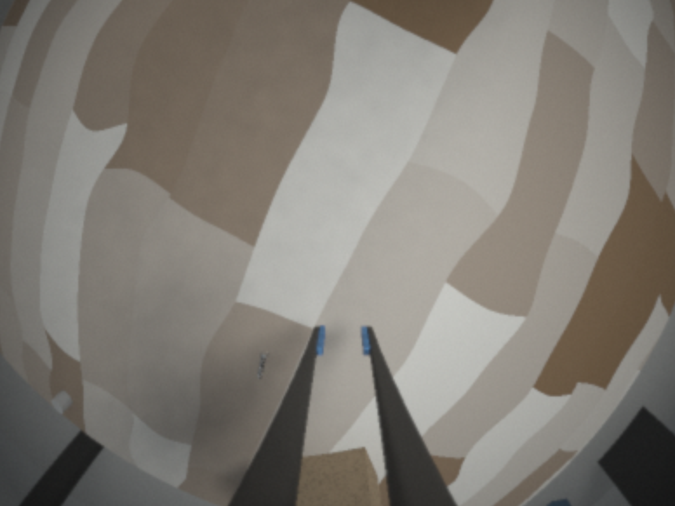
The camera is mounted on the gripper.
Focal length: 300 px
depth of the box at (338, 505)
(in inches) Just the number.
5.3
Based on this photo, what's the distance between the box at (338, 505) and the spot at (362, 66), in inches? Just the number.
9.5
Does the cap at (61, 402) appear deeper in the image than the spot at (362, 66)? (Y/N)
Y
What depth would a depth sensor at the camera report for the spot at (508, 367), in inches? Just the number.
6.4
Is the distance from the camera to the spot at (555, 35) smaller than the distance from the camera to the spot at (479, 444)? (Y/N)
Y
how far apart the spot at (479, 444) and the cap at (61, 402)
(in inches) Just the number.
14.5
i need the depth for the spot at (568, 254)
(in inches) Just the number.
5.7
